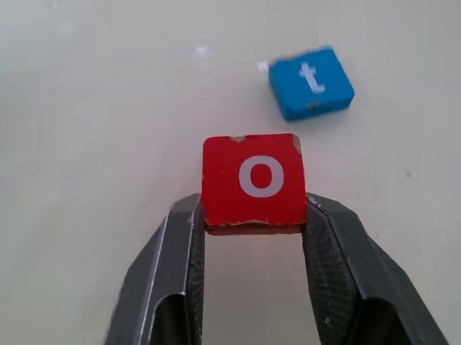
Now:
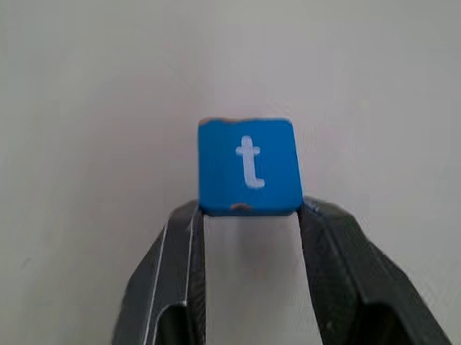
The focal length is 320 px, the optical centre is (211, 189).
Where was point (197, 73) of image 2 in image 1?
hidden
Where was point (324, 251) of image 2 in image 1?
on the gripper
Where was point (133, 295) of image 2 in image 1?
on the gripper
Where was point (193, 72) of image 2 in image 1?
hidden
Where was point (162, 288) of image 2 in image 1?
on the gripper
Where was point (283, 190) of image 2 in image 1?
moved
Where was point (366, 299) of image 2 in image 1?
on the gripper
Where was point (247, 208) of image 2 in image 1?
moved
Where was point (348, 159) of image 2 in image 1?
hidden
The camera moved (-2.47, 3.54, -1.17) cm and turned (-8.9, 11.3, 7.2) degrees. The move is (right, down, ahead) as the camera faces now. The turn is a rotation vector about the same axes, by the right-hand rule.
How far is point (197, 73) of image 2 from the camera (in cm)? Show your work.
Match in image 1: hidden, so can't triangulate
Estimated depth ≈ 13.8 cm
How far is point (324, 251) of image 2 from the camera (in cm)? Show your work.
Match in image 1: it moves with the camera, so can't triangulate
Estimated depth ≈ 7.1 cm
